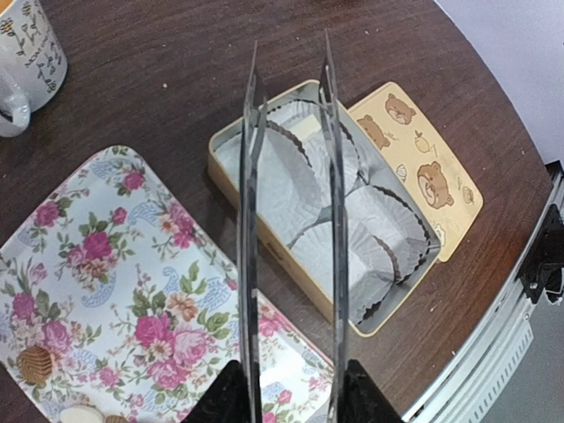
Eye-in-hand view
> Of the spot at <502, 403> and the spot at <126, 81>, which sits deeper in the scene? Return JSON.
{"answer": "spot at <502, 403>"}
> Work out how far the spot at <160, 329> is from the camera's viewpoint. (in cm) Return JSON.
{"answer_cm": 20.6}
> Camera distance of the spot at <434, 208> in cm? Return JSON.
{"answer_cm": 29.3}
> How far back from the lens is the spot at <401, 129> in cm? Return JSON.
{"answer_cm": 29.8}
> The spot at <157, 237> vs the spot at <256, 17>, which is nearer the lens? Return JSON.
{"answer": "spot at <157, 237>"}
